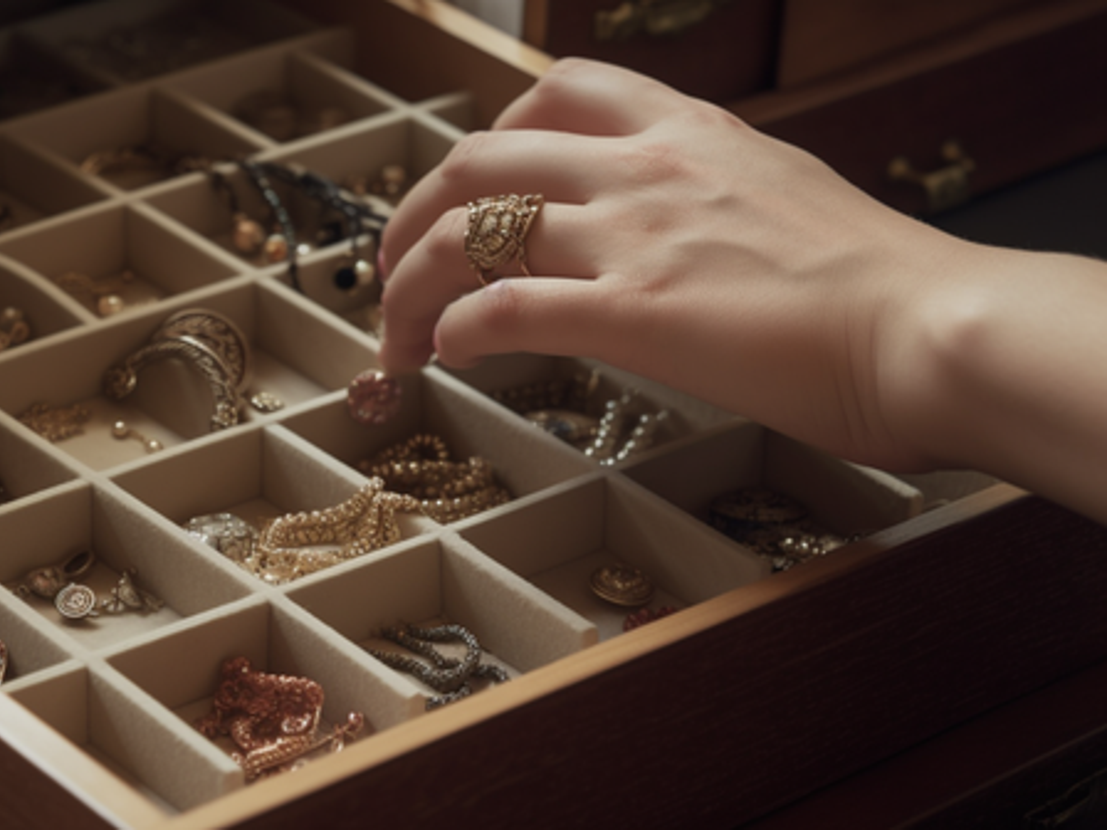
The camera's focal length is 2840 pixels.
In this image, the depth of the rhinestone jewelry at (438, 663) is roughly 70.3 centimetres.
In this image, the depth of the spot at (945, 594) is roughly 68.8 centimetres.
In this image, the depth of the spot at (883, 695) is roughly 69.5 centimetres.
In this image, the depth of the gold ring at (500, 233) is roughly 72.8 centimetres.
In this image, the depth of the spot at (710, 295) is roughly 68.2 centimetres.
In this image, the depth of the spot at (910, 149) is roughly 96.3 centimetres.
